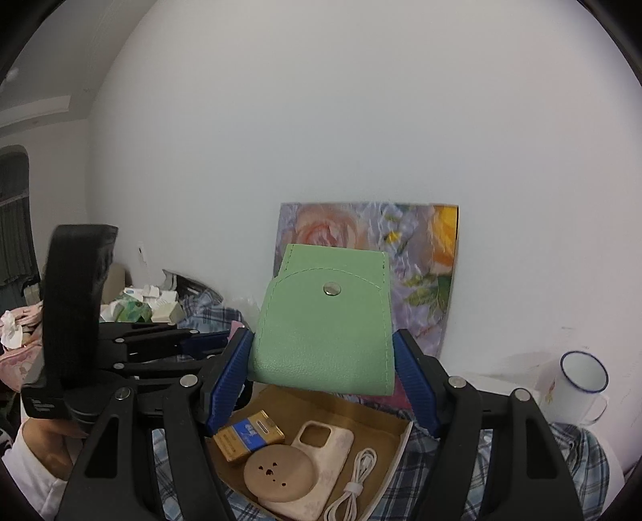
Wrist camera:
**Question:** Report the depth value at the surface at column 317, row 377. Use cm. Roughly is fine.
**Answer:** 10

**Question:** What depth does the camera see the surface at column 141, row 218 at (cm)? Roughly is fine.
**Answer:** 82

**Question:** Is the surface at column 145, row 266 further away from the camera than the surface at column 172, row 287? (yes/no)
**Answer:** yes

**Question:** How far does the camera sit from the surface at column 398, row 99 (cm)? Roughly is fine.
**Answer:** 31

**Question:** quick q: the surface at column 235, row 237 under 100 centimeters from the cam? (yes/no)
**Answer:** yes

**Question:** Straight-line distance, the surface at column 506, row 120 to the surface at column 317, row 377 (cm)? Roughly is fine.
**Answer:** 41

